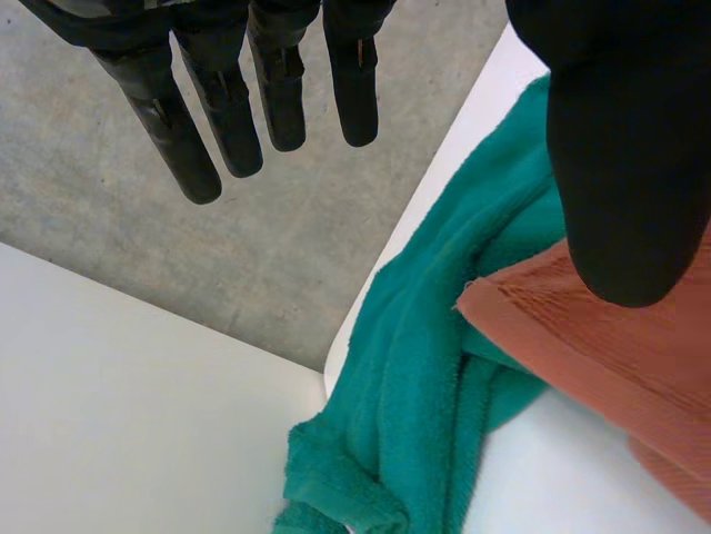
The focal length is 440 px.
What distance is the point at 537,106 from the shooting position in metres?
0.279

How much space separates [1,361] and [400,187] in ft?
1.481

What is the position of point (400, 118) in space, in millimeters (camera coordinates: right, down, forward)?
(55, -191, 548)

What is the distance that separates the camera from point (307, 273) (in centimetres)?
58.6

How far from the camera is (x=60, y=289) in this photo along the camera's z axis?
48.6 centimetres

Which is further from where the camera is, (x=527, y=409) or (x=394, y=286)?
(x=394, y=286)

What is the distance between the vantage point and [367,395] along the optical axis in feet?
1.103

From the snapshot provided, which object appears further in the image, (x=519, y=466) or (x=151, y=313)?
(x=151, y=313)

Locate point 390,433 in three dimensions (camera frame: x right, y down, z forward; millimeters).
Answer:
(20, 95, 254)

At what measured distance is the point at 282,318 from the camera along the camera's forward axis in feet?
1.968

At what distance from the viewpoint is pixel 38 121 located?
1.600 feet

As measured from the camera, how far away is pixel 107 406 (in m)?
0.364

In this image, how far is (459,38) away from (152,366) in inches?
20.27

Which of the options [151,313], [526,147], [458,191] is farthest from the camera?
[151,313]

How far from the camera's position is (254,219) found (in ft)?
1.824

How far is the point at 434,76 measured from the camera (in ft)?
1.769

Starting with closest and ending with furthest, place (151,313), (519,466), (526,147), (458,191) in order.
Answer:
(519,466) < (526,147) < (458,191) < (151,313)

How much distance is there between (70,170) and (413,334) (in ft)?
1.551

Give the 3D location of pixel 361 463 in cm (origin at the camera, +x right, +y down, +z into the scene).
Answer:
(0.4, 13.7, 30.8)

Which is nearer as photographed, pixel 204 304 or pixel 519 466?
pixel 519 466

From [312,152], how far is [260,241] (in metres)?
0.132

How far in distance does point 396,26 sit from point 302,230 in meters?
0.271

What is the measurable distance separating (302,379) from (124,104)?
394 mm
